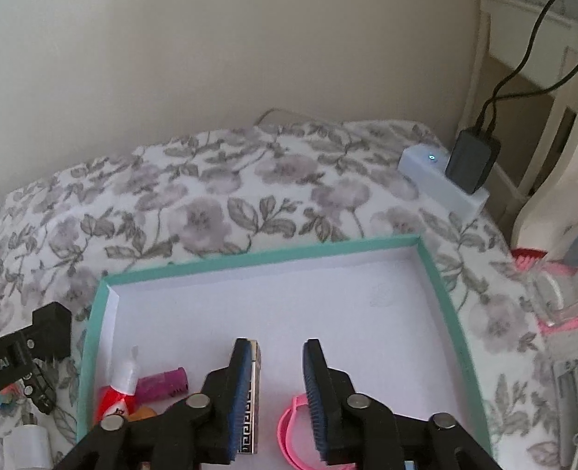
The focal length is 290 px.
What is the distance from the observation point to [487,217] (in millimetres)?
294

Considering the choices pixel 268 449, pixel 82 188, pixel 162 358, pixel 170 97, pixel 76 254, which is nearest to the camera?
pixel 268 449

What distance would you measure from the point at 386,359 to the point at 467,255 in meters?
0.150

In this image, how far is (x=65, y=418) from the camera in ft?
0.519

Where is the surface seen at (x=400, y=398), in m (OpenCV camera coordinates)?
(0.084, 0.116, 0.173)

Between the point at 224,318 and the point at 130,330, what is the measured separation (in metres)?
0.091

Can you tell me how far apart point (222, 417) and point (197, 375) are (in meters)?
0.145

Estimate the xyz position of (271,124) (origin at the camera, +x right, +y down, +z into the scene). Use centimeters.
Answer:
(-2.7, -18.6, 45.3)

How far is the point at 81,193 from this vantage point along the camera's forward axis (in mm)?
367

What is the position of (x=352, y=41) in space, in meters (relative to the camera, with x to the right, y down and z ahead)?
(0.103, -0.311, 0.372)

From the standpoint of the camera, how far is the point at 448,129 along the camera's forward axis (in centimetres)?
47.3

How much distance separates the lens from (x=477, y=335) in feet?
0.659

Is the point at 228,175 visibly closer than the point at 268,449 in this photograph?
No

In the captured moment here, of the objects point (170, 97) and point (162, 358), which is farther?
point (170, 97)

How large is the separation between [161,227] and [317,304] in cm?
19.0

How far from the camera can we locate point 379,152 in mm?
375

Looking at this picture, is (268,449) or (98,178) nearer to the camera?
(268,449)

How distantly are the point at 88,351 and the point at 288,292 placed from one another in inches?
7.04

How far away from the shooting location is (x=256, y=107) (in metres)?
0.442

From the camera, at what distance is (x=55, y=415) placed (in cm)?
15.8

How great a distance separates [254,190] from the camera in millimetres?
327

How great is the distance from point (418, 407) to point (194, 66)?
1.686 feet

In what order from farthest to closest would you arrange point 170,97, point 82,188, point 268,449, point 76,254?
point 170,97
point 82,188
point 76,254
point 268,449
